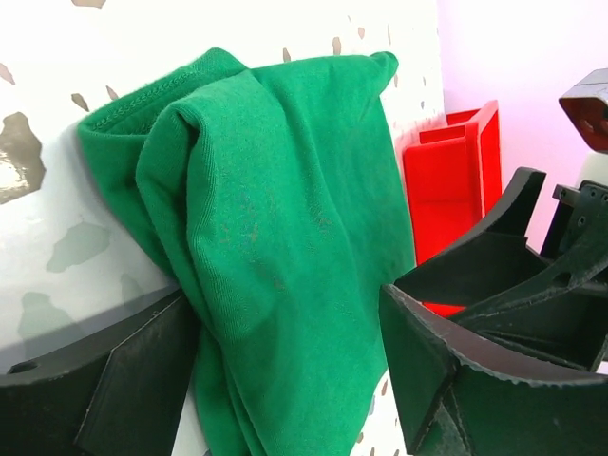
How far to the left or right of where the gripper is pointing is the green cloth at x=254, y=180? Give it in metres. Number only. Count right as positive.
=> -0.012
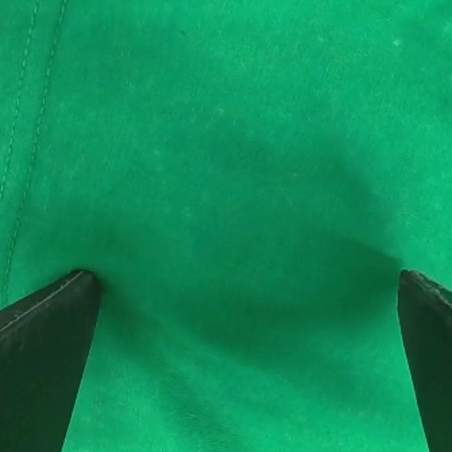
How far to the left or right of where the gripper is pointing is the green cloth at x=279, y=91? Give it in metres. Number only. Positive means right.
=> 0.010
